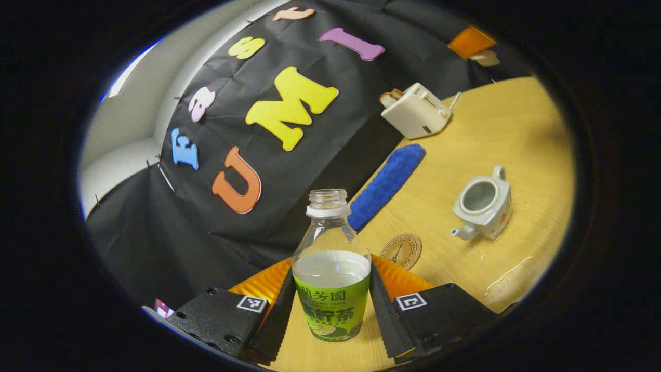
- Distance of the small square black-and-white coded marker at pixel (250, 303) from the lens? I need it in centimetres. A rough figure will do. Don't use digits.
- Five centimetres
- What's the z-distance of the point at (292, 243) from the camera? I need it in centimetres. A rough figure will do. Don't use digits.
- Seventy-three centimetres
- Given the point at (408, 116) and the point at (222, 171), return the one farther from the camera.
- The point at (222, 171)
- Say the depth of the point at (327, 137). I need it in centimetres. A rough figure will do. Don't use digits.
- Fifty-seven centimetres
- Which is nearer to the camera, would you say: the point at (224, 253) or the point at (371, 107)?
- The point at (371, 107)
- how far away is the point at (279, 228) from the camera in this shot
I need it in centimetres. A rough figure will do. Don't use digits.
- Seventy centimetres
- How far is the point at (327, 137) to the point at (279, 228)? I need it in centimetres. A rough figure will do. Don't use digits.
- Forty-nine centimetres
